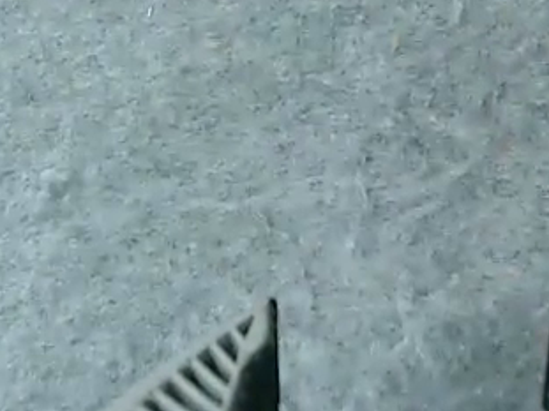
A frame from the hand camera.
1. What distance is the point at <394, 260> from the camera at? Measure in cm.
About 25.4 cm.
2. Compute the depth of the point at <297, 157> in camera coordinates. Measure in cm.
About 29.2 cm.
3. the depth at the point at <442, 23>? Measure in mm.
About 315 mm.
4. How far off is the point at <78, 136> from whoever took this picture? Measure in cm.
About 32.6 cm.
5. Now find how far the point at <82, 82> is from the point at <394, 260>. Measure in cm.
About 16.5 cm.
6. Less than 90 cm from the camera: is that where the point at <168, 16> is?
Yes.
